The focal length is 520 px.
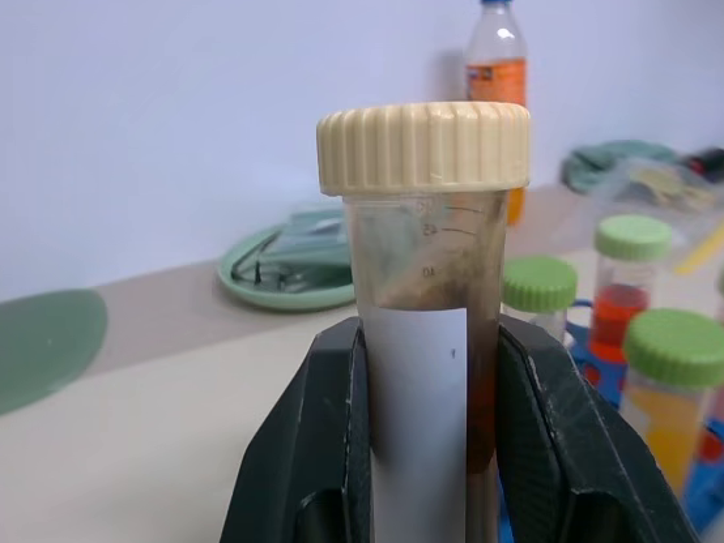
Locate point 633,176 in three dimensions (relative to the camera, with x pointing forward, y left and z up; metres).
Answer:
(0.595, -0.317, 0.111)

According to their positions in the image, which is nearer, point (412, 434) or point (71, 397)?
point (412, 434)

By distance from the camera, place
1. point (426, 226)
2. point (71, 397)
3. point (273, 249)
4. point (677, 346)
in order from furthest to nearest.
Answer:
1. point (273, 249)
2. point (71, 397)
3. point (677, 346)
4. point (426, 226)

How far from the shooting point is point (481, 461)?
0.282 feet

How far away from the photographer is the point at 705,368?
163mm

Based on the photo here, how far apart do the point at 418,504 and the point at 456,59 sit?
59.2 centimetres

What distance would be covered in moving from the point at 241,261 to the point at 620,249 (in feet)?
1.185

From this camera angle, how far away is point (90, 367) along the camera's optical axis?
0.414m

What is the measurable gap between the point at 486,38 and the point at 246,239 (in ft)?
1.065

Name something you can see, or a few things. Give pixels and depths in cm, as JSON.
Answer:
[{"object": "white label", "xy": [418, 431], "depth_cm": 8.1}]

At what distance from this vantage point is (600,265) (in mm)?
264

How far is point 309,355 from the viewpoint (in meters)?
0.081

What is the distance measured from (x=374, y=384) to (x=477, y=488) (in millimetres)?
26

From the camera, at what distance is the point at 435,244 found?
0.250 ft

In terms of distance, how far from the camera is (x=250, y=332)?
0.442m

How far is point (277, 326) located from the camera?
44.5 cm

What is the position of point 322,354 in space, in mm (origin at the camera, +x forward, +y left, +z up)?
(80, 6, -13)

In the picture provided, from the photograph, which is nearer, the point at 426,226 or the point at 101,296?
the point at 426,226
